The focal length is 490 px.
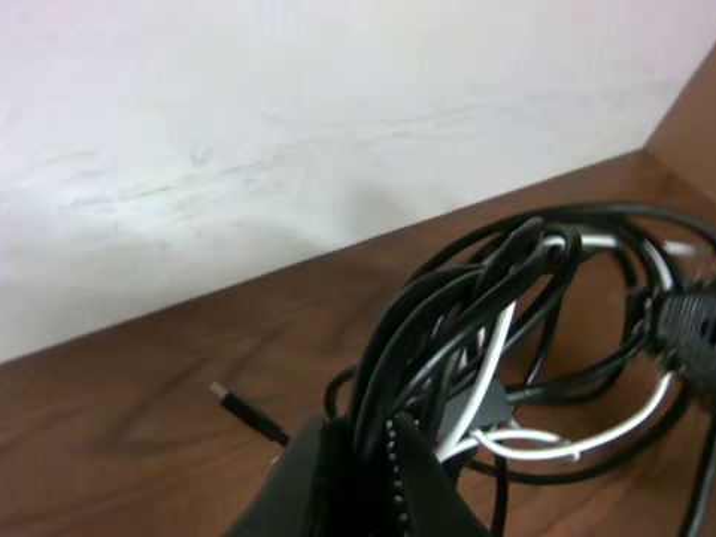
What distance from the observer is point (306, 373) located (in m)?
0.439

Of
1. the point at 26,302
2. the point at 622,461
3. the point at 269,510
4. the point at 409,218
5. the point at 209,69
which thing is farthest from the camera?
the point at 409,218

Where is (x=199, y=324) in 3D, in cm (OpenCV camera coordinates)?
(-14.8, 5.2, 45.3)

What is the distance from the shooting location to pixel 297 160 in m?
0.417

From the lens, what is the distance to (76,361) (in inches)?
16.04

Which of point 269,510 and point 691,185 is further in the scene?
point 691,185

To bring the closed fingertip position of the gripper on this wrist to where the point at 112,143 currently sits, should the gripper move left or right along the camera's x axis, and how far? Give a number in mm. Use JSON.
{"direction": "left", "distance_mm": 160}

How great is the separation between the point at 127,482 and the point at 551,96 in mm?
576

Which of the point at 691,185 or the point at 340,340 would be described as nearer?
the point at 340,340

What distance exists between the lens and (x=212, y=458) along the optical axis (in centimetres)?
37.6

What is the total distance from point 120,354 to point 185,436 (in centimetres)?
9.8

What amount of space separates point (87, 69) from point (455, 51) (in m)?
0.296

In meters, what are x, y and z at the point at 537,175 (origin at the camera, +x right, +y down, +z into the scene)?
(0.257, -0.133, 0.690)

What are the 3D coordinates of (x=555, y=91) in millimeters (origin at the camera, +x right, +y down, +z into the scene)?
(231, -206, 562)

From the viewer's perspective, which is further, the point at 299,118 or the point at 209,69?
the point at 299,118

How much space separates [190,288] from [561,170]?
1.831 ft

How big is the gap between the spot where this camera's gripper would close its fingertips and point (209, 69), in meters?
0.292

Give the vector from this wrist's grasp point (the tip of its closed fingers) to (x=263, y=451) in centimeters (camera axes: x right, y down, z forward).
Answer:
(-7.5, 11.2, 29.2)

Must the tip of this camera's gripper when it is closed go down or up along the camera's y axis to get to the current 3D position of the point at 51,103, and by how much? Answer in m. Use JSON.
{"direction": "up", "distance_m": 0.130}

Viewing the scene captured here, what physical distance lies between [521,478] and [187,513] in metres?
0.268

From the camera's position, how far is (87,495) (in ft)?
1.127

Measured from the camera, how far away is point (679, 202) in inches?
29.46

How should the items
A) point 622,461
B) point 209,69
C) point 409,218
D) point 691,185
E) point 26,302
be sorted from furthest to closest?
point 691,185 > point 409,218 > point 622,461 > point 26,302 > point 209,69

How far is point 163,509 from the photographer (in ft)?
1.138

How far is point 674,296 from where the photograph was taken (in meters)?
0.155

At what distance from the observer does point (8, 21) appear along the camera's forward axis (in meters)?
0.242

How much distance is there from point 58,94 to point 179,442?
0.260 meters
